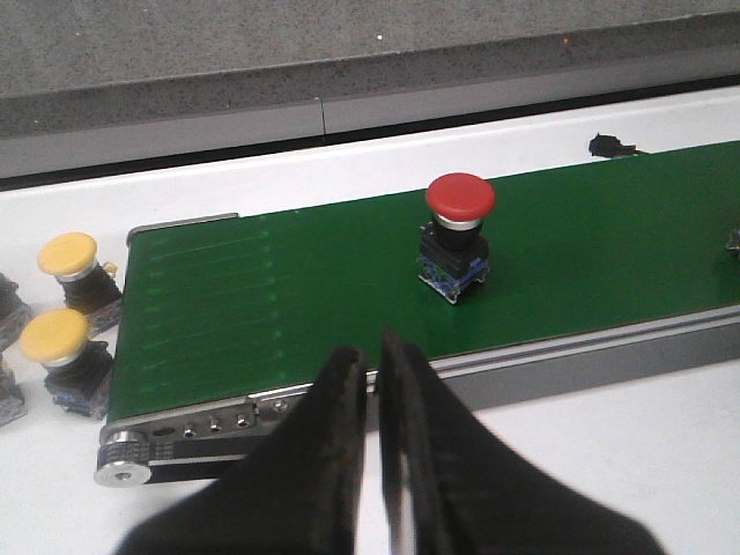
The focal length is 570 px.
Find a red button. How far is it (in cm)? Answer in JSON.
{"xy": [460, 197], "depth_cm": 30.8}
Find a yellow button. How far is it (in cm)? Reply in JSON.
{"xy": [67, 253], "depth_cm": 39.2}
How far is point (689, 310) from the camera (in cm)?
34.7
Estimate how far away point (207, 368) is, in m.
0.33
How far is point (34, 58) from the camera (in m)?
0.53
